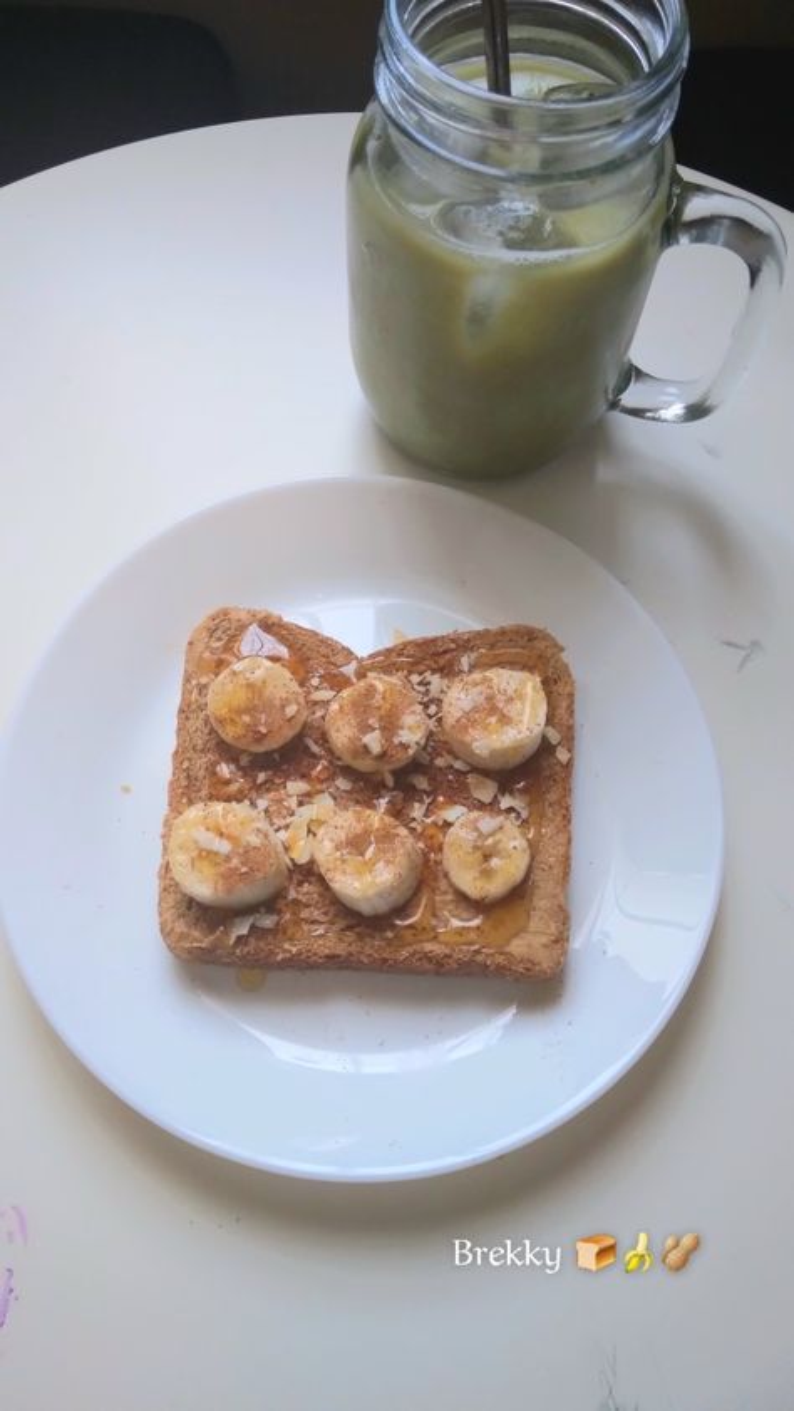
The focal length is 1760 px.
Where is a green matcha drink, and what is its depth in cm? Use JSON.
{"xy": [493, 297], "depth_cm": 45.9}
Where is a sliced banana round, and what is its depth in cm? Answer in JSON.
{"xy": [226, 855], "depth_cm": 45.7}
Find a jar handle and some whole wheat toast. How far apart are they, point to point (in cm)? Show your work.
Jar handle: pixel (763, 285), depth ≈ 49.4 cm
Whole wheat toast: pixel (401, 793), depth ≈ 48.3 cm
Gap across the image ≈ 17.4 cm
Depth gap = 49.4 - 48.3 = 1.1 cm
Total distance = sqrt(gap across the image^2 + depth gap^2) = sqrt(17.4^2 + 1.1^2) = 17.4 cm
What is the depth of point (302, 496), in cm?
51.4
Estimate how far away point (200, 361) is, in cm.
56.0
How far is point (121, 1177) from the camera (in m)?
0.450
